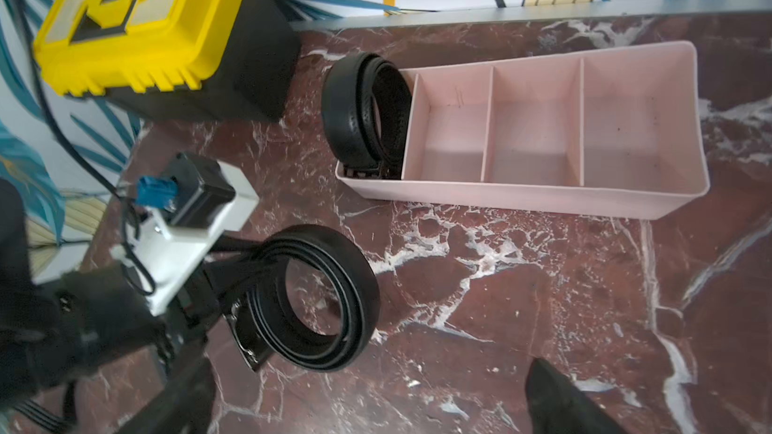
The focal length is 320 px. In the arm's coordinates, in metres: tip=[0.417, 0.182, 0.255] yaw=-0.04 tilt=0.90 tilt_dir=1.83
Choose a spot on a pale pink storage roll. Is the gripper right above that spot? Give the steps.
Pale pink storage roll: pixel (510, 198)
Where the gripper would land: (454, 345)
Error right in the picture ~ 0.065 m
Error up in the picture ~ 0.118 m
Picture right, in the arm's axes = (cos(yaw), sin(yaw)) = (cos(-0.04), sin(-0.04)) = (0.999, -0.040)
Picture up, in the arm's axes = (-sin(yaw), cos(yaw)) = (0.040, 0.999)
Move = error right * picture right + error up * picture up = 0.065 * (0.999, -0.040) + 0.118 * (0.040, 0.999) = (0.070, 0.115) m
Target = tip + move = (0.417, 0.182) + (0.070, 0.115) = (0.487, 0.297) m
Length of the move = sqrt(0.070**2 + 0.115**2) = 0.135 m
Lined up (within 0.02 m)? 0.135 >= 0.02, so no
